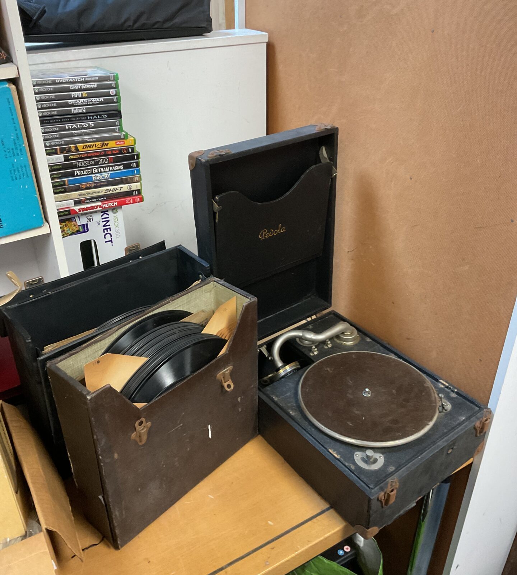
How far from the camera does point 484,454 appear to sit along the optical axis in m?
1.05

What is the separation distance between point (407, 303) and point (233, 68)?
0.70 m

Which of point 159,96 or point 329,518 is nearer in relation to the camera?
point 329,518

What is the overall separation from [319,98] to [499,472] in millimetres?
915

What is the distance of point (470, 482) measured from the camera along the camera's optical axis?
1100 mm

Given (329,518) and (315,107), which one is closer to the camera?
(329,518)

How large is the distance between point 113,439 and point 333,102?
832 millimetres

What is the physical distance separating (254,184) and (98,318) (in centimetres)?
42

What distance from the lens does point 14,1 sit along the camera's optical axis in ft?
2.85

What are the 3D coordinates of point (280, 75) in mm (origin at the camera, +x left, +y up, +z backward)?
(-56, 526, -1292)

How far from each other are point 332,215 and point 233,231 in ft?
0.88

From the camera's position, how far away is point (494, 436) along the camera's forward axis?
3.40 ft

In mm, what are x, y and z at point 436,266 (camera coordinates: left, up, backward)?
(-353, 43, -1037)

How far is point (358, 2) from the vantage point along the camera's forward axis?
1021 millimetres

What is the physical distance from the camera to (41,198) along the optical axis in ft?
3.39

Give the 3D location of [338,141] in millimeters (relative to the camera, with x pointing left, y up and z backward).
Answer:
(-179, 326, -1160)

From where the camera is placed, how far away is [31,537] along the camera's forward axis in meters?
0.73

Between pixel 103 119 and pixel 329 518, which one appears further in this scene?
pixel 103 119

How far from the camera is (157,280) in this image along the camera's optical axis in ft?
3.51

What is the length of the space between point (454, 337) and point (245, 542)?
559 mm

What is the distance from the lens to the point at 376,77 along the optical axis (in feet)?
3.38
